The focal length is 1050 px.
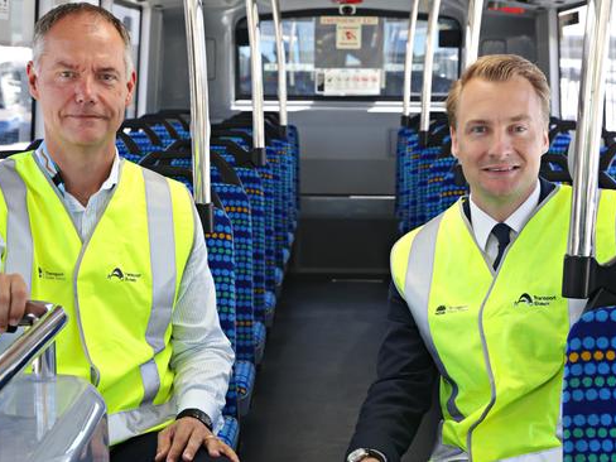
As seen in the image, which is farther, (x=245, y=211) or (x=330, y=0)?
(x=330, y=0)

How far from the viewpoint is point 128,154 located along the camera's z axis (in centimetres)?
535

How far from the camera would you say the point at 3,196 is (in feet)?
7.32

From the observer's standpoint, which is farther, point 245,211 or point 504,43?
point 504,43

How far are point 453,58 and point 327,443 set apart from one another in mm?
6508

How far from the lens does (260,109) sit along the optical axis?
525cm

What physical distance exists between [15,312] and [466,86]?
1.09 meters

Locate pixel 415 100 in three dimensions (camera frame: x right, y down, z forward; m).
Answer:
(1.12, -1.36, 10.90)

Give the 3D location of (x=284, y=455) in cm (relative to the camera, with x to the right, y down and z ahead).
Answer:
(-9, 89, 418)

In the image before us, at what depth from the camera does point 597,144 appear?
198cm

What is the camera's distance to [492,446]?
202cm

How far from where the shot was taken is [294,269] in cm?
864

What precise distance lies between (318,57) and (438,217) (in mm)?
8112

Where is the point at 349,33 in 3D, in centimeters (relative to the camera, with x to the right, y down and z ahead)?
(40, -192, 1021)

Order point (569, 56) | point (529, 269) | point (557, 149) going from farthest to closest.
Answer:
point (569, 56)
point (557, 149)
point (529, 269)

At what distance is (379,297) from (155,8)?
3867mm

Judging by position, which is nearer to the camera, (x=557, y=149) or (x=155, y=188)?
(x=155, y=188)

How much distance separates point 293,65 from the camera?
10.3 meters

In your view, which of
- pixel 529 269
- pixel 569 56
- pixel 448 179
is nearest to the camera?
pixel 529 269

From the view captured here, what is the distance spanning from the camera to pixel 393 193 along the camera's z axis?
9.78 meters

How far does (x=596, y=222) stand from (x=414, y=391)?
0.51 metres

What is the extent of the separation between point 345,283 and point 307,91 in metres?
2.66

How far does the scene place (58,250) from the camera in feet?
7.24
